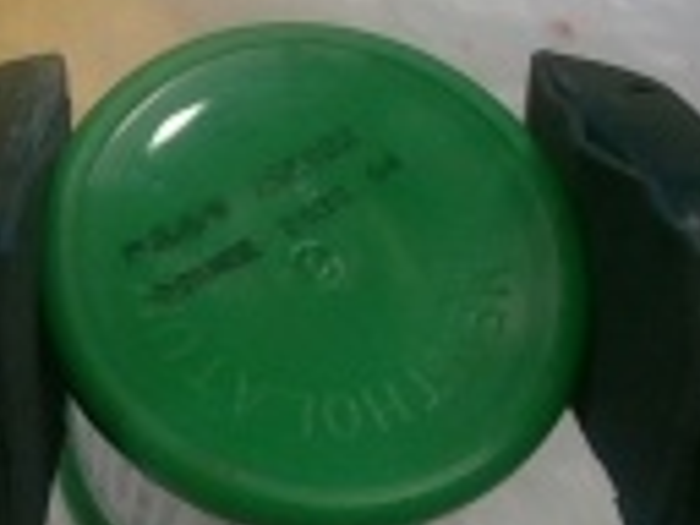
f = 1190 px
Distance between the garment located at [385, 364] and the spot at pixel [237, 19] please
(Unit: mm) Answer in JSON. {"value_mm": null}
What's the as-the-crow-flies distance from the spot at pixel [216, 473] to the spot at pixel [401, 144] in mm? Answer in JSON. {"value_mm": 27}
What's the depth to the green cap located at [314, 276] in mm? Answer in JSON. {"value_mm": 81}
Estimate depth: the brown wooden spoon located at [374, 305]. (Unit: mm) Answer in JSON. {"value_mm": null}
